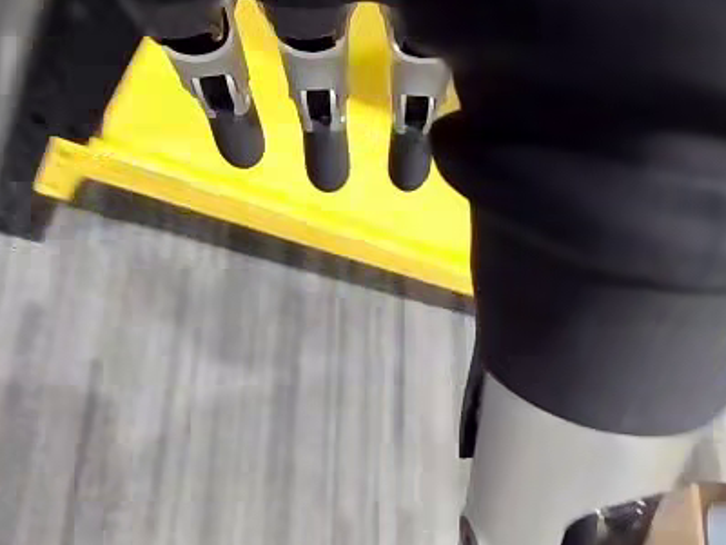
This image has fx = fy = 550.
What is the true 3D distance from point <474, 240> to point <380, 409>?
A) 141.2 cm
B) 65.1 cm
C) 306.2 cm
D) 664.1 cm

B

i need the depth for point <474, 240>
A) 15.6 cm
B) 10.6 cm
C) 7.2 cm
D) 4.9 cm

C

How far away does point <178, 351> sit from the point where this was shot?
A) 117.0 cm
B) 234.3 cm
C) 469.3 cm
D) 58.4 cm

D

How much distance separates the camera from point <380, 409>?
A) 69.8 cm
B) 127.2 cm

A

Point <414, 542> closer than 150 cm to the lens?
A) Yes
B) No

A

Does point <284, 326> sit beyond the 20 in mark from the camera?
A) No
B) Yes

B

